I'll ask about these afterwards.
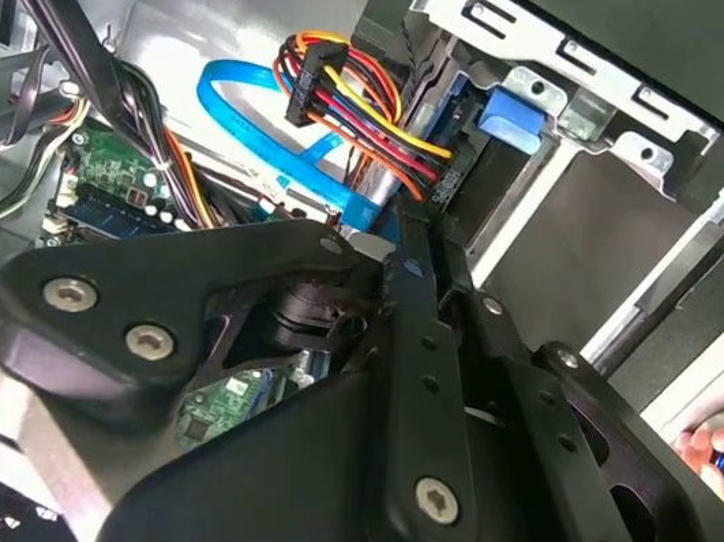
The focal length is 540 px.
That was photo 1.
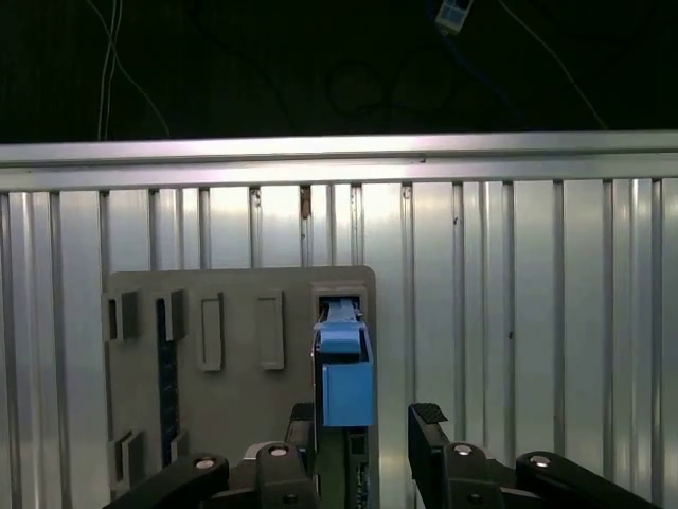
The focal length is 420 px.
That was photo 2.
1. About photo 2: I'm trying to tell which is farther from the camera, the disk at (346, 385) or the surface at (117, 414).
The surface at (117, 414)
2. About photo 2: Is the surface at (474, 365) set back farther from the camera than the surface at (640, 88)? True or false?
False
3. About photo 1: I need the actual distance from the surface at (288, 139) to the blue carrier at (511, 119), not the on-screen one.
19.2 cm
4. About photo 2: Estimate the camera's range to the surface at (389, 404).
33.5 cm
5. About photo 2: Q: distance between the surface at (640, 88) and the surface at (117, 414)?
144.1 cm
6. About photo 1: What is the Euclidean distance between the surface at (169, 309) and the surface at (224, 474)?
2.5 cm
